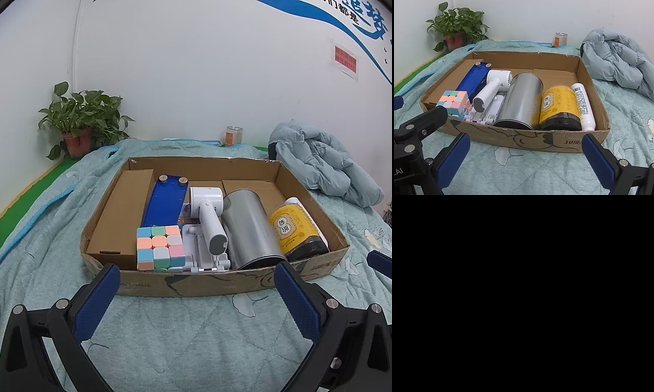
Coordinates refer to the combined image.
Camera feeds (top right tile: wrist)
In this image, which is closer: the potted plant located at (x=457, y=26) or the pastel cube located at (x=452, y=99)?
the pastel cube
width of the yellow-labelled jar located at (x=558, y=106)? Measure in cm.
about 8 cm
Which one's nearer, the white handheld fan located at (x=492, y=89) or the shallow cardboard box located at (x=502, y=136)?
the shallow cardboard box
